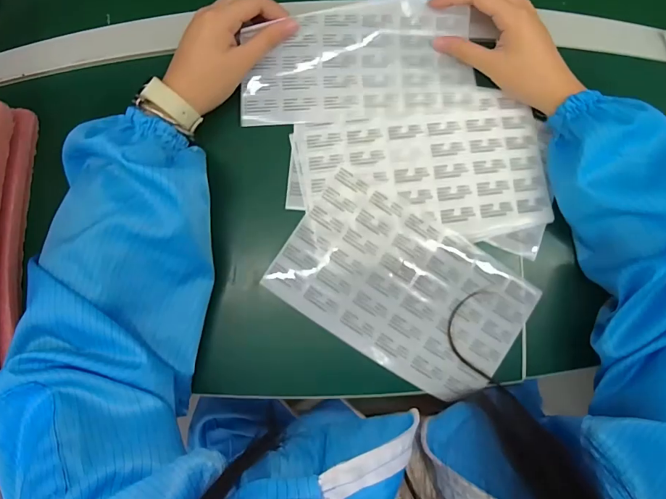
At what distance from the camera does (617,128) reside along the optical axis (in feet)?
0.88

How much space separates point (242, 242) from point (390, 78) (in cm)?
17.9

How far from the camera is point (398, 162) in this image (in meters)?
0.34

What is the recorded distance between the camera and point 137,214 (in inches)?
11.21

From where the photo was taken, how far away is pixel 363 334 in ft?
1.12

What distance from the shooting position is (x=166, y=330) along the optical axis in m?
0.32

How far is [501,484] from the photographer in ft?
0.63

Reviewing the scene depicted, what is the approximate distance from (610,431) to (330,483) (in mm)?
148

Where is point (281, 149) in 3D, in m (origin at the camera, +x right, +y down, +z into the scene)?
(-0.042, -0.079, 0.349)

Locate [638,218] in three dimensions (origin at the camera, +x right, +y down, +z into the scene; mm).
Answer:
(223, -18, 272)

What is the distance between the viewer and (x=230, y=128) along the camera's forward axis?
349mm

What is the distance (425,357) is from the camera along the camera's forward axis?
0.34 meters

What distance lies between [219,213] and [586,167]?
28.1cm

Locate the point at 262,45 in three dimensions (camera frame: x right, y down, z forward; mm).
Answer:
(-56, -155, 315)

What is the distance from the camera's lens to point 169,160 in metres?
0.31
